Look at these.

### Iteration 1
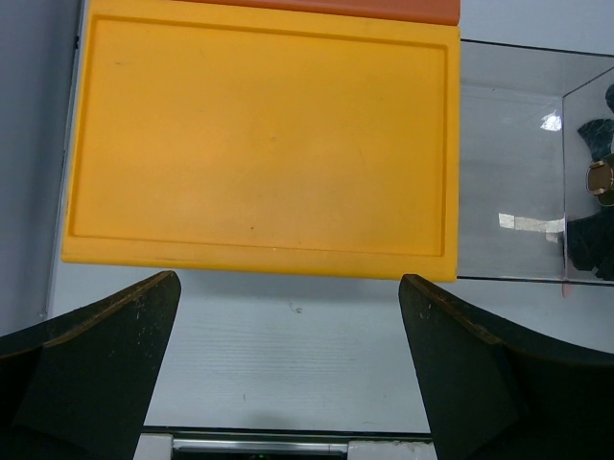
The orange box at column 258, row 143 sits 224 mm from the camera.

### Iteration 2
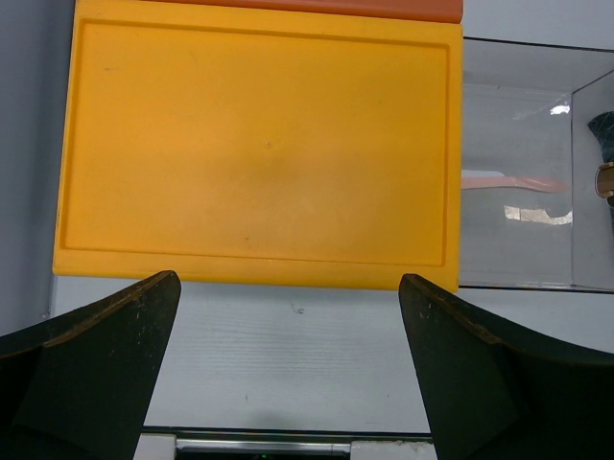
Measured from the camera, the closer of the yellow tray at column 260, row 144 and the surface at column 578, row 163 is the yellow tray at column 260, row 144.
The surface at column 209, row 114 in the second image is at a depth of 217 mm.
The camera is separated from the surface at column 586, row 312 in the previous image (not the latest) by 462 mm.

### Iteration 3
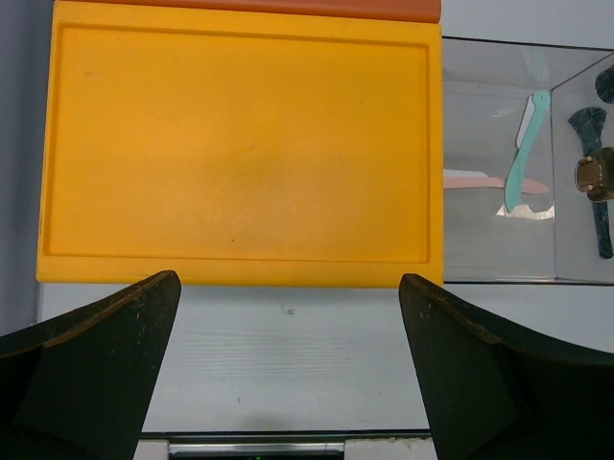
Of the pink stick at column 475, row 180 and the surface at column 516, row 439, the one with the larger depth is the pink stick at column 475, row 180.
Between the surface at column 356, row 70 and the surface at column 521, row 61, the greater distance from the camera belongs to the surface at column 521, row 61.
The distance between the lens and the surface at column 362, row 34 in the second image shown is 222 mm.

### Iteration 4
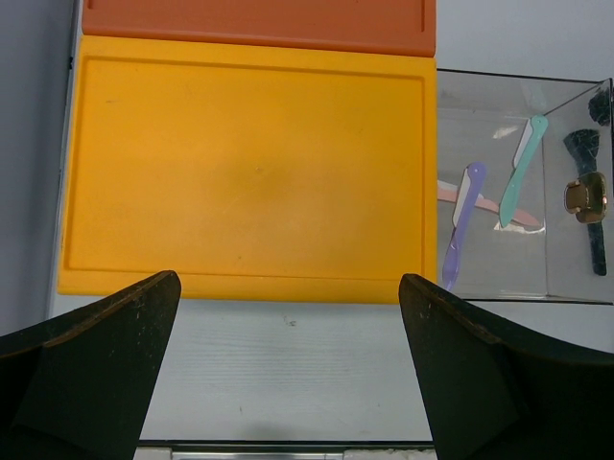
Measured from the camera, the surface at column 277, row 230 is 232 mm away.
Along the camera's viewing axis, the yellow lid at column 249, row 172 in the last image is 235 mm out.
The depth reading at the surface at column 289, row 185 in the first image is 223 mm.
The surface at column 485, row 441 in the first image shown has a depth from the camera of 82 mm.
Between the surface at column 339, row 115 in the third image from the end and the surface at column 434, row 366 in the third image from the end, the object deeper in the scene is the surface at column 339, row 115 in the third image from the end.
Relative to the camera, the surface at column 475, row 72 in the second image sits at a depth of 464 mm.
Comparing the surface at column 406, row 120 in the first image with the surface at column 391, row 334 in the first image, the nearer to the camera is the surface at column 406, row 120 in the first image.
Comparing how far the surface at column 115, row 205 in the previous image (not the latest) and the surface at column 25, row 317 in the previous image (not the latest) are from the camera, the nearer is the surface at column 115, row 205 in the previous image (not the latest).
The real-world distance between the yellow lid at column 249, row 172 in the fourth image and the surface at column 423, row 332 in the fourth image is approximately 151 mm.
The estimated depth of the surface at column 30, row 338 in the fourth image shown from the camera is 78 mm.
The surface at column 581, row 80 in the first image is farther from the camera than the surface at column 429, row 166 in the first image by 260 mm.
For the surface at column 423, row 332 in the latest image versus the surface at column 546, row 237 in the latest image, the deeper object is the surface at column 546, row 237 in the latest image.
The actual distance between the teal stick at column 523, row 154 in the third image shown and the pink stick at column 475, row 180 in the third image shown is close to 74 mm.
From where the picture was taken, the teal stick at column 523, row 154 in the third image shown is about 471 mm away.
